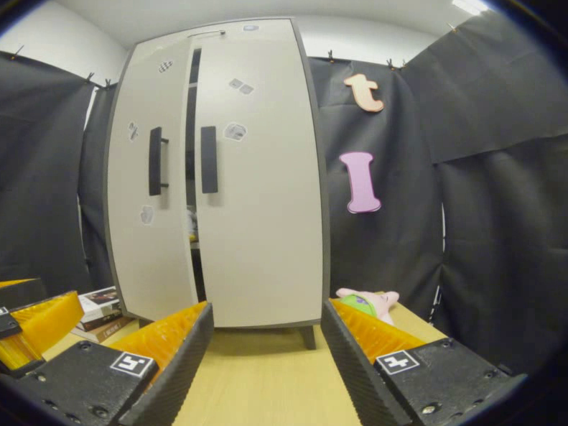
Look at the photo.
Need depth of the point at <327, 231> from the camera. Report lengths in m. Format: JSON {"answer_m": 0.478}
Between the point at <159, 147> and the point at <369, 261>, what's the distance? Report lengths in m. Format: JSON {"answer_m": 0.968}
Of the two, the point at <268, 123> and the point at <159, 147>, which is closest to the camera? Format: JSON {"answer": "point at <159, 147>"}
